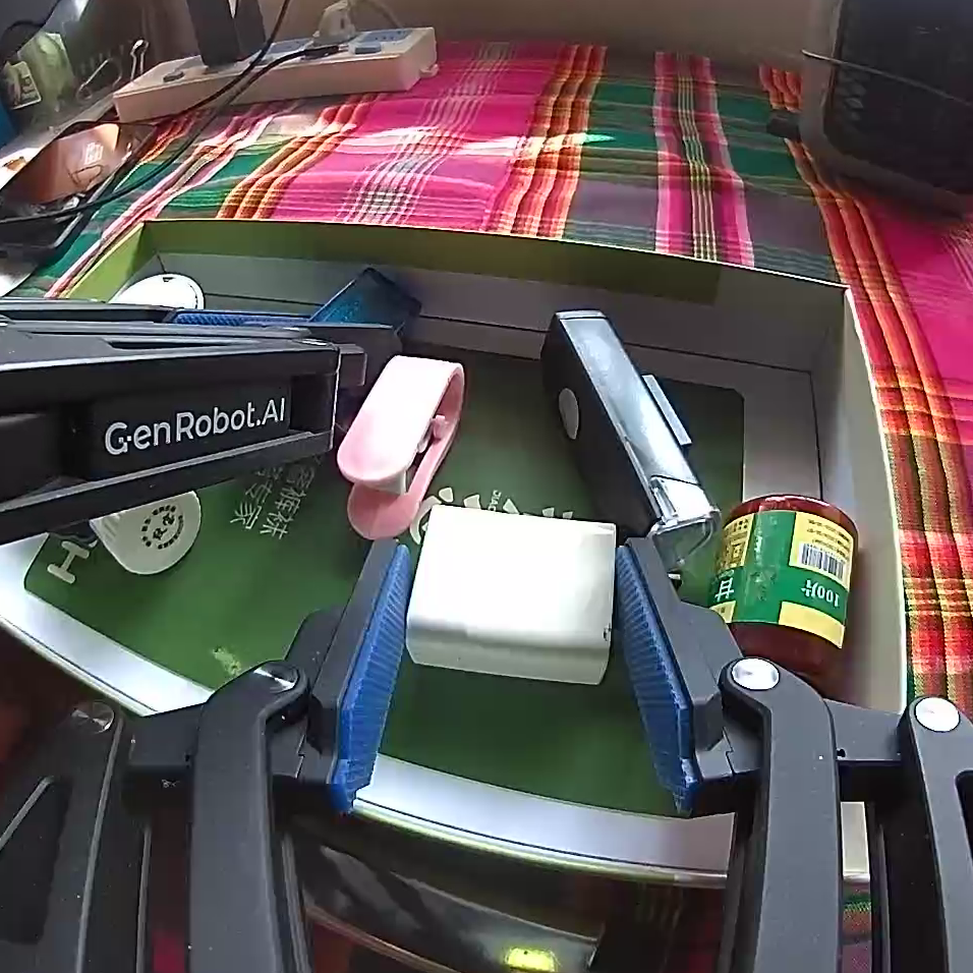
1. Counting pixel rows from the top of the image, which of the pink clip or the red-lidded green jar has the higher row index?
The red-lidded green jar.
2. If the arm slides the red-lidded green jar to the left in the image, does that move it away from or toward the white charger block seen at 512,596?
Toward.
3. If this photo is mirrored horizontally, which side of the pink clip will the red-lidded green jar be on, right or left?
Left.
